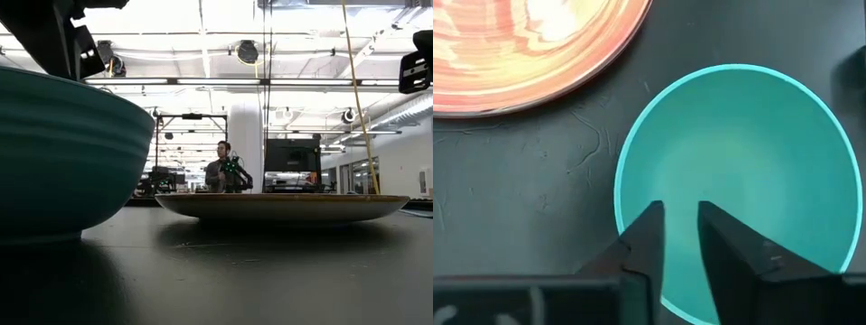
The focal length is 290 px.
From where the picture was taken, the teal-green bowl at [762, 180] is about 22.5 cm away.
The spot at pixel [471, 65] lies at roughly 19.8 cm from the camera.
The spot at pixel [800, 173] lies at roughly 20.3 cm from the camera.
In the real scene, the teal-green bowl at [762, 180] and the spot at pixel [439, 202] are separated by 22.9 cm, point to point.
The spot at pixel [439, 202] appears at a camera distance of 19.6 cm.
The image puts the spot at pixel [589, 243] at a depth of 21.2 cm.
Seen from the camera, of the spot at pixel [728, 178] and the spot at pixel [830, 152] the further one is the spot at pixel [728, 178].
